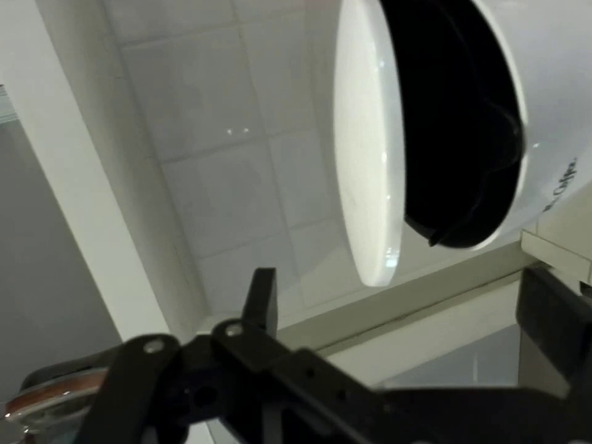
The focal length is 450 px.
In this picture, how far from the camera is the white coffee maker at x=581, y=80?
18.4 cm
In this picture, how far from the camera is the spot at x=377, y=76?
16.8 cm
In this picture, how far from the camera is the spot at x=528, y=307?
15.0 cm
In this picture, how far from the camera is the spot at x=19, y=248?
43.1 cm
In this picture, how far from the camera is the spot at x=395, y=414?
7.6 cm
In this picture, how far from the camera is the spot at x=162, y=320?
19.8 cm
